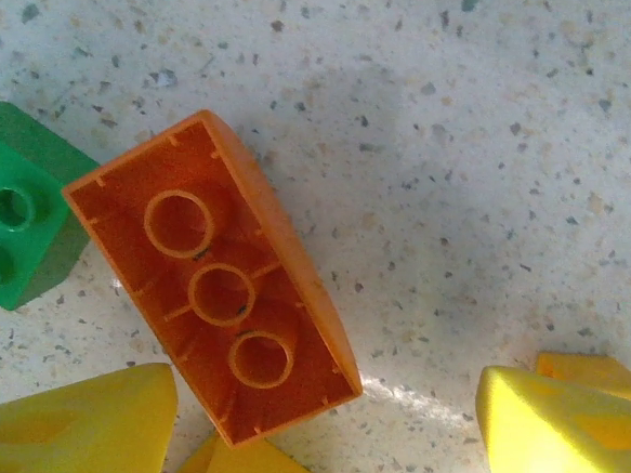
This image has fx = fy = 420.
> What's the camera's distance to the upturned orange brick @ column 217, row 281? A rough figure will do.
0.09 meters.
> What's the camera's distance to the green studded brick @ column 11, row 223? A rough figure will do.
0.08 meters.
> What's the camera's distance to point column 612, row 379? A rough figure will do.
0.10 meters.
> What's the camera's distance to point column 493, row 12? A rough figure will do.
0.09 meters.
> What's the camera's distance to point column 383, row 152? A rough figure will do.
0.10 meters.
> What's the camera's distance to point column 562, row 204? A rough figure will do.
0.10 meters.
